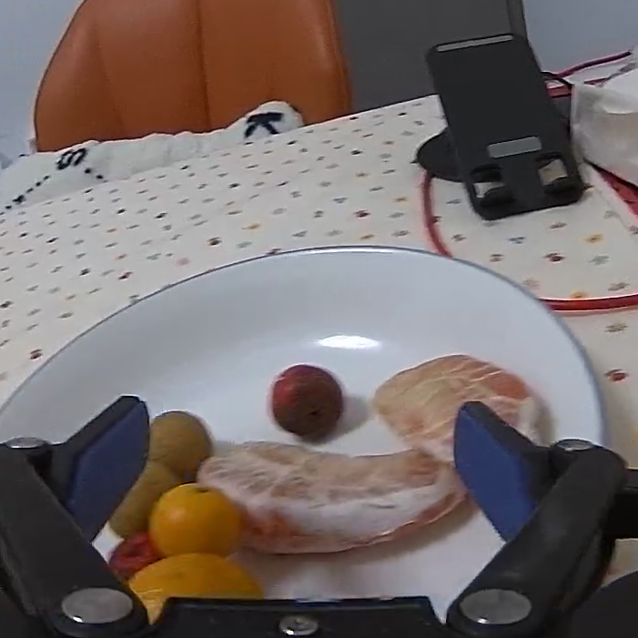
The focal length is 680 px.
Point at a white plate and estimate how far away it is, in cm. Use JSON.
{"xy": [205, 347], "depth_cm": 27.6}
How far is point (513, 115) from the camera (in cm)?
36.7
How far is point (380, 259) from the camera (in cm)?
26.5
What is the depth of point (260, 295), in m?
0.28
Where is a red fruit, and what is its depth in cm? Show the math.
Pixel: (306, 396)
Opposite edges: (273, 384), (339, 417)
Apparent span = √((339 - 273)² + (417 - 384)²) = 74 px
Physical span ≈ 2.5 cm
Depth = focal length · physical span / apparent span = 680 · 2.5 / 74 = 23.0 cm
